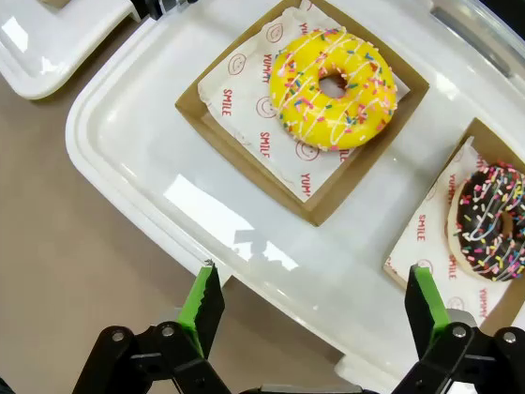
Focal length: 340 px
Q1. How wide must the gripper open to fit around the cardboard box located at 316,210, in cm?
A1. ~13.4 cm.

